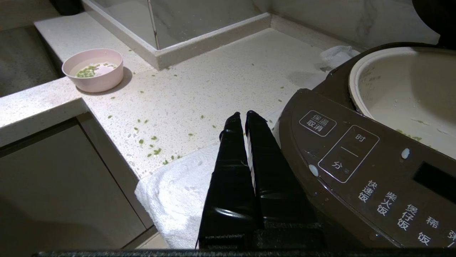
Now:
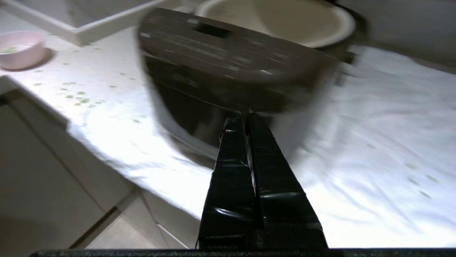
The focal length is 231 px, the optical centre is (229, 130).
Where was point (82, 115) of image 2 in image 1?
[154, 177]
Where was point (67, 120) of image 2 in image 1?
[137, 179]
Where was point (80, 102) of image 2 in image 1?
[153, 152]
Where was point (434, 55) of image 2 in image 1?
out of view
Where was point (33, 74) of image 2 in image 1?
[107, 102]
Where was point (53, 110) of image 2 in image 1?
[122, 157]
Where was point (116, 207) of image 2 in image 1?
hidden
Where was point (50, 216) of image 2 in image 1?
[97, 230]
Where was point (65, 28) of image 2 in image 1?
[146, 48]
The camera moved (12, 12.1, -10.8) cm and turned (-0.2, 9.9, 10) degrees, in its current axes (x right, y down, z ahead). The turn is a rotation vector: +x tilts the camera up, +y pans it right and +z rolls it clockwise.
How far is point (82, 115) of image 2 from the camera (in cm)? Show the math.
In image 1: (154, 177)
Lens distortion: small
Without the rotation = (154, 177) rotated by (0.2, -9.9, -10) degrees = (117, 196)
Shift in y = 196 - 115 = 81 px
Pixels from centre = 196 - 130 = 66 px
Depth = (focal length * move down - pixels from centre * move ahead) / shift = (231 * 12.1 - 66 * (-10.8)) / 81 = (2795.1 - (-712.8)) / 81 = 3507.9 / 81 = 43.3 cm
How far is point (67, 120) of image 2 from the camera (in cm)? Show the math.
In image 1: (137, 179)
Lens distortion: small
Without the rotation = (137, 179) rotated by (0.2, -9.9, -10) degrees = (98, 203)
Shift in y = 203 - 120 = 83 px
Pixels from centre = 203 - 130 = 73 px
Depth = (focal length * move down - pixels from centre * move ahead) / shift = (231 * 12.1 - 73 * (-10.8)) / 83 = (2795.1 - (-788.4)) / 83 = 3583.5 / 83 = 43.2 cm
